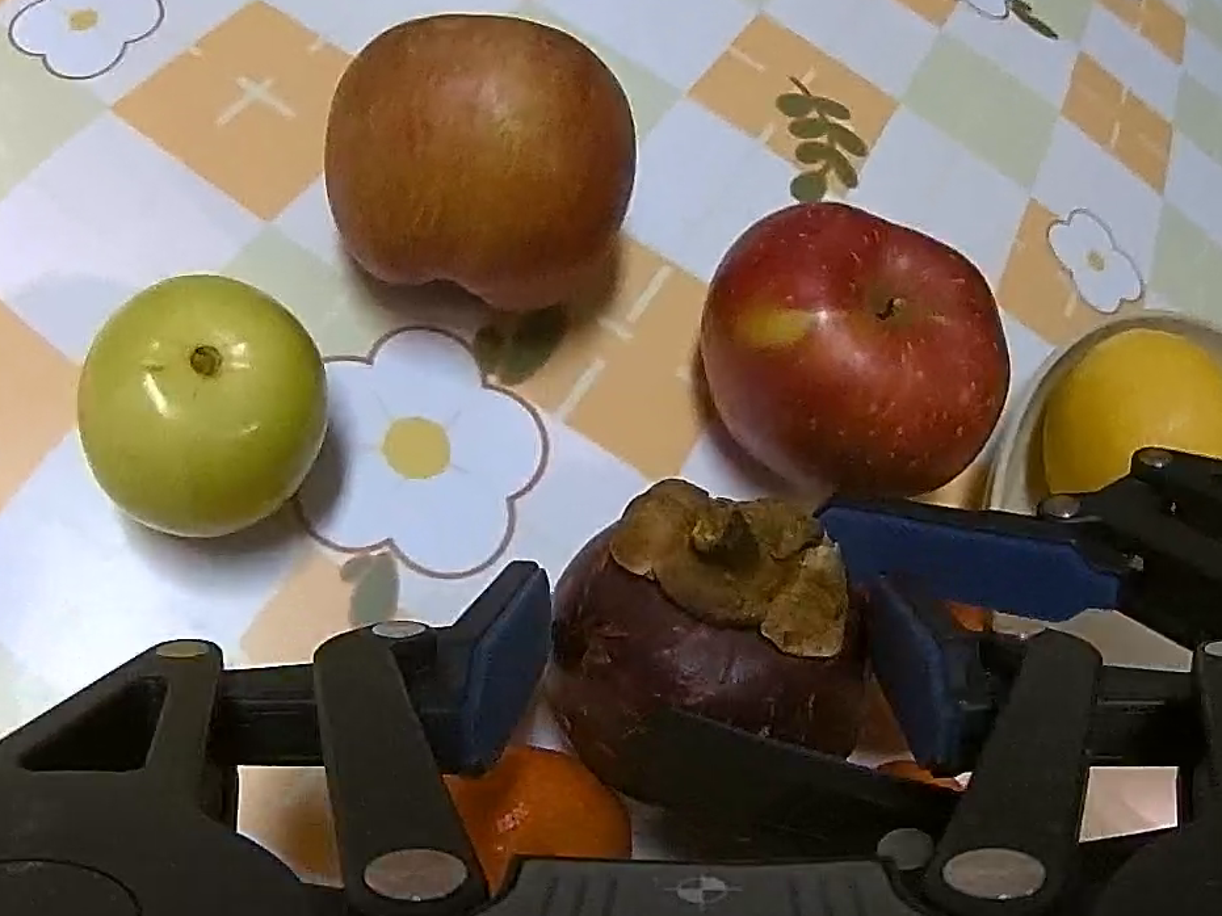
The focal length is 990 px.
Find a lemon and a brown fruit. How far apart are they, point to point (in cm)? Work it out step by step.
Lemon: pixel (1142, 386), depth ~ 21.5 cm
Brown fruit: pixel (478, 150), depth ~ 17.1 cm
Offset across the image ~ 15.0 cm
Depth offset = 21.5 - 17.1 = 4.4 cm
Distance = sqrt(offset across the image**2 + depth offset**2) = sqrt(15.0**2 + 4.4**2) = 15.6 cm
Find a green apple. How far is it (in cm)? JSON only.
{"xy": [201, 404], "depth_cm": 14.3}
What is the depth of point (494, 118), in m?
0.17
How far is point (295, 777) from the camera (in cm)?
15.4
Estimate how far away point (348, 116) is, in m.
0.17
